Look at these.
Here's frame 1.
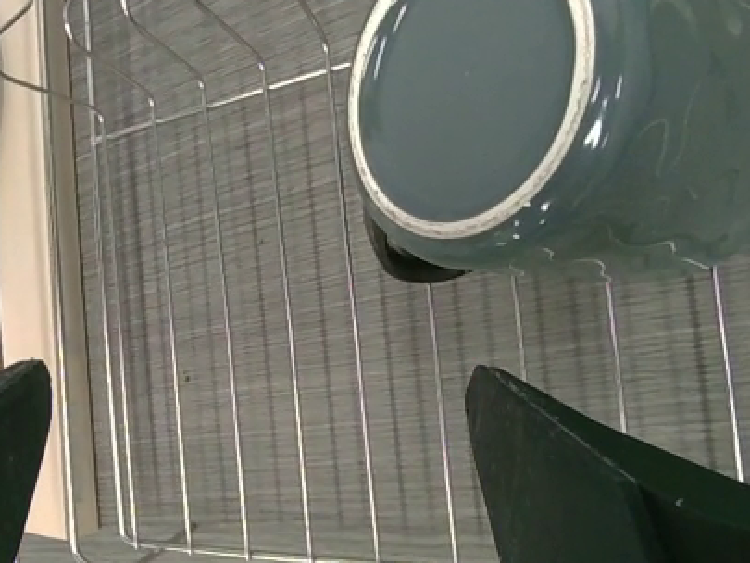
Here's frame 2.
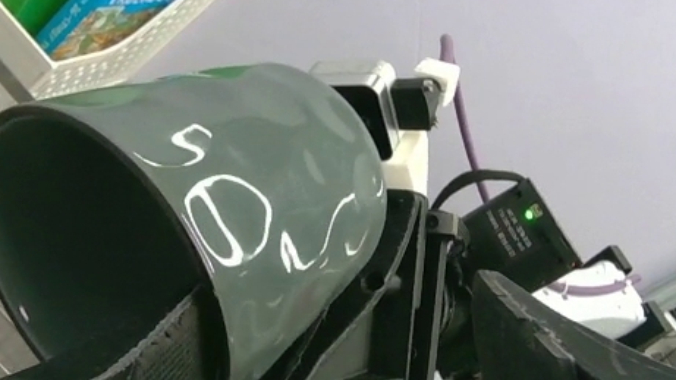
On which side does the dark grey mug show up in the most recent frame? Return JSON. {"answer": "left"}
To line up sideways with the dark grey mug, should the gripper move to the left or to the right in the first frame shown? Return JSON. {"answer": "right"}
